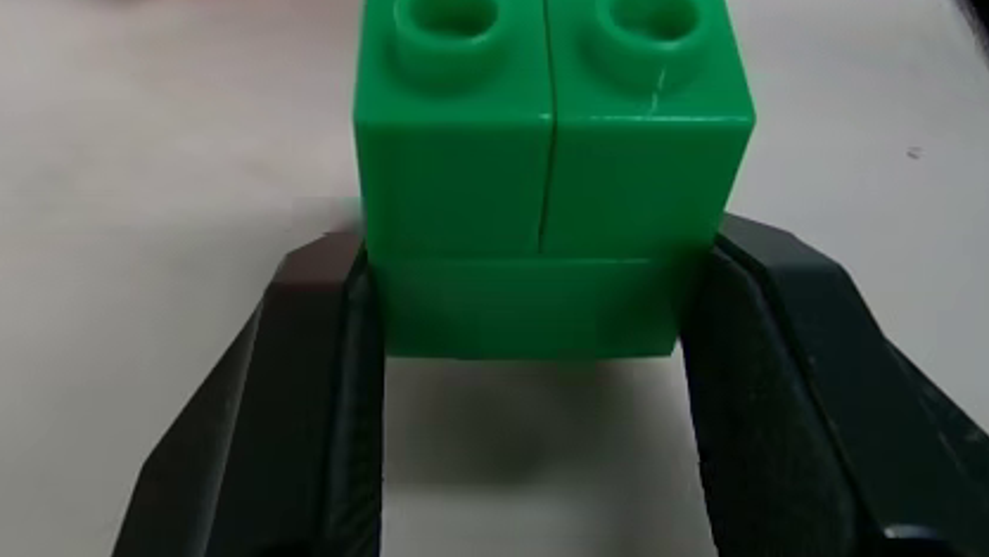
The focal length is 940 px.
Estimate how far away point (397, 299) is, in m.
0.10
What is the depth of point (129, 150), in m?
0.14
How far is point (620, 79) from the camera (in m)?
0.08
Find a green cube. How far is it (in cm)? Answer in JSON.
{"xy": [451, 95], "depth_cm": 7.9}
